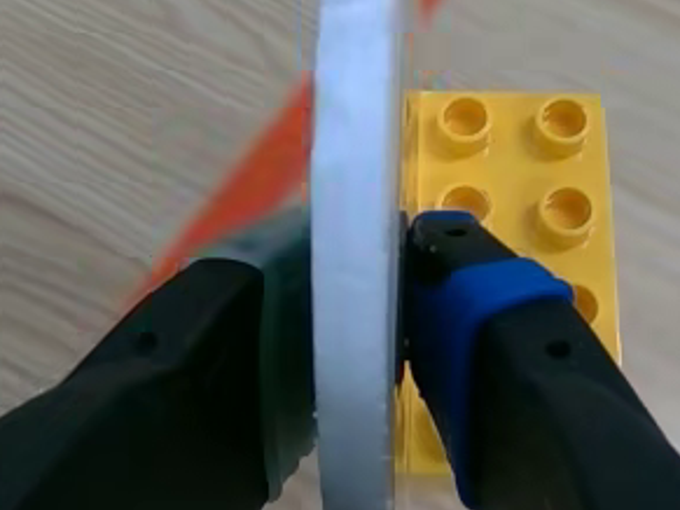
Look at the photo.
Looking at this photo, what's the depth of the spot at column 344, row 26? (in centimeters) 8.5 centimeters
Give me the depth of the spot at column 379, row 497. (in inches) 3.6 inches
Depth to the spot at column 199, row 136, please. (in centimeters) 29.0 centimeters
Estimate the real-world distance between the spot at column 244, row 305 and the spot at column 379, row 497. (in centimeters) 2.5 centimeters
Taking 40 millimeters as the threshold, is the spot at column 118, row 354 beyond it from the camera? yes
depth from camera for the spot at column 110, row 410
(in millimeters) 80 millimeters
